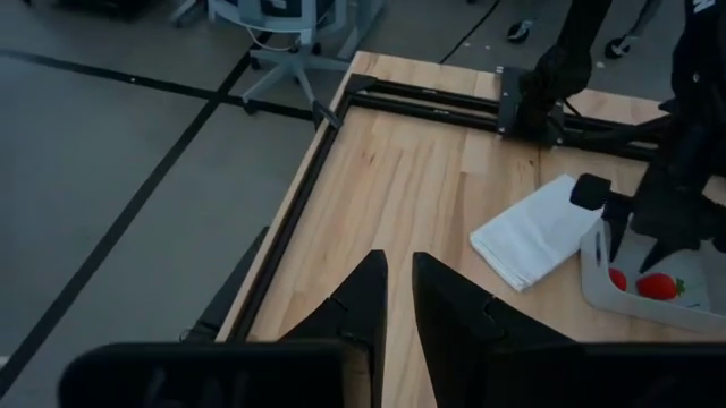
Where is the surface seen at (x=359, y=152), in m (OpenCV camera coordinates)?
(-0.012, -0.106, 0.713)

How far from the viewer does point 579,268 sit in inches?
22.59

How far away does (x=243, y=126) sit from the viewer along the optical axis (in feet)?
6.507

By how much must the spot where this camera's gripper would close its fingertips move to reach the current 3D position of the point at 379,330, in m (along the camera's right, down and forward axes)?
(-0.007, 0.005, -0.039)

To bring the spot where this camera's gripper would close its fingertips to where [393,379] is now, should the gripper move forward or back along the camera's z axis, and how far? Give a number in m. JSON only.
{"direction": "forward", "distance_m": 0.377}

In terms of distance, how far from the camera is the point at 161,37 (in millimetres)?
2465

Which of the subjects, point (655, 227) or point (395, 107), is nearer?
point (655, 227)

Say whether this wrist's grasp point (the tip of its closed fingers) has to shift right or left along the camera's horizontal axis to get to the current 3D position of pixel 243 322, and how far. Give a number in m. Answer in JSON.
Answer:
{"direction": "left", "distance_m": 0.183}

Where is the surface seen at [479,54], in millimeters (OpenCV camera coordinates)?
(715, -956, 2292)

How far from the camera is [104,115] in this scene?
2038mm

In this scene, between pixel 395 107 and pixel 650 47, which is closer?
pixel 395 107

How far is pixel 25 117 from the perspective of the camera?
6.659 feet

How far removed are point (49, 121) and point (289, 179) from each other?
1446 mm

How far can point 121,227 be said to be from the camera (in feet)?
5.323

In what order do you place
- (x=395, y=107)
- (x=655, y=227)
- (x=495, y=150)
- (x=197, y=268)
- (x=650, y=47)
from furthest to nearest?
(x=650, y=47) → (x=197, y=268) → (x=395, y=107) → (x=495, y=150) → (x=655, y=227)

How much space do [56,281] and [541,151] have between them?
1.823 m

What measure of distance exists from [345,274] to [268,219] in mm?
1144

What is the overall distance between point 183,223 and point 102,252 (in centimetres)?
34.1

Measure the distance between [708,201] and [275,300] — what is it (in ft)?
1.841

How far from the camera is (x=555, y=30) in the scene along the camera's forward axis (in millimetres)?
2430

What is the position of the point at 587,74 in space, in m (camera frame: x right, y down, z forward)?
(0.356, -0.214, 0.584)

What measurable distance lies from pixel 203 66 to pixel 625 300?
2.475m

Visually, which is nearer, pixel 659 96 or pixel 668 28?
pixel 659 96

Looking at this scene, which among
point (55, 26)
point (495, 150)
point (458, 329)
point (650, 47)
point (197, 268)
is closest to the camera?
point (458, 329)

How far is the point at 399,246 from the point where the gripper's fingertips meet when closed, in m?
0.493

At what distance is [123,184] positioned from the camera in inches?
69.31

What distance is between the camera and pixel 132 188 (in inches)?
68.76
